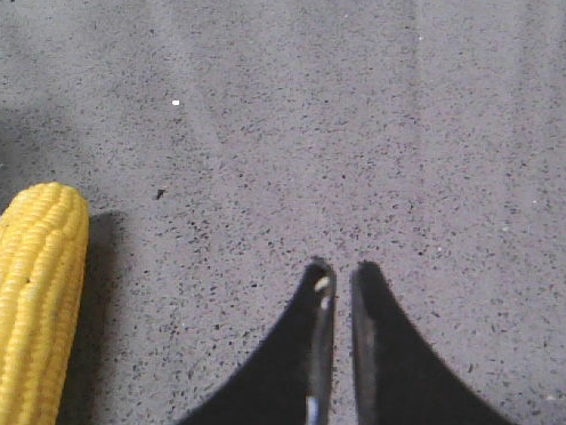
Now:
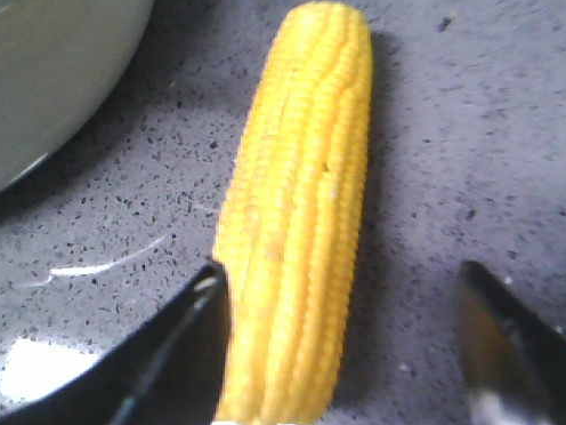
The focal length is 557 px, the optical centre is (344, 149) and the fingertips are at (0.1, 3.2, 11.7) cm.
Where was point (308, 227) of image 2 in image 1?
[6, 322]
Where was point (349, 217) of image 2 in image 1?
[50, 315]
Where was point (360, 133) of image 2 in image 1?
[67, 259]
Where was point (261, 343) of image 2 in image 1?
out of view
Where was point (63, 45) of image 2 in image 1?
out of view
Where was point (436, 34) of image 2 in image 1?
[153, 202]
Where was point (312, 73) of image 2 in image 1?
[22, 224]
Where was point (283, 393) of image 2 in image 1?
out of view
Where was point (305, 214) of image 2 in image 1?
[4, 313]
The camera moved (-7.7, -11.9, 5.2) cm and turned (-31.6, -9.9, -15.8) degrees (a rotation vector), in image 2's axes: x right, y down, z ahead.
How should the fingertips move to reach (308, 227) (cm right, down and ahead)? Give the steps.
Match in image 1: (6, 322)
Lens distortion: small
Corrected for the turn = (6, 322) rotated by (31.6, 9.9, 15.8) degrees = (130, -73)
Disparity in y = -73 - 227 = -300 px
Pixels from centre = -73 - 149 = -222 px
Depth = (focal length * move down - pixels from centre * move ahead) / disparity = (557 * (-11.9) - (-222) * 5.2) / (-300) = (-6628.3 - (-1154.4)) / (-300) = -5473.9 / (-300) = 18.2 cm
Right of the camera = (x - centre x) * depth / focal length = (308 - 344) * 18.2 / 557 = -1.2 cm
Down from the camera = (y - centre y) * depth / focal length = (227 - 149) * 18.2 / 557 = 2.5 cm
Offset = (right, down, depth) - fingertips = (-1.2, 2.5, 18.2) - (0.1, 3.2, 11.7) = (-1.3, -0.7, 6.5) cm
Would the fingertips close on that exact spot? no
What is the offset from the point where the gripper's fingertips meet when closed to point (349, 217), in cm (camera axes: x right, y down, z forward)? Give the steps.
Match in image 1: (50, 315)
Lens distortion: small
Corrected for the turn = (50, 315) rotated by (31.6, 9.9, 15.8) degrees = (169, -69)
Disparity in y = -69 - 217 = -286 px
Pixels from centre = -69 - 149 = -218 px
Depth = (focal length * move down - pixels from centre * move ahead) / disparity = (557 * (-11.9) - (-218) * 5.2) / (-286) = (-6628.3 - (-1133.6)) / (-286) = -5494.7 / (-286) = 19.2 cm
Right of the camera = (x - centre x) * depth / focal length = (349 - 344) * 19.2 / 557 = 0.2 cm
Down from the camera = (y - centre y) * depth / focal length = (217 - 149) * 19.2 / 557 = 2.3 cm
Offset = (right, down, depth) - fingertips = (0.2, 2.3, 19.2) - (0.1, 3.2, 11.7) = (0.1, -0.9, 7.5) cm
Would the fingertips close on that exact spot? no
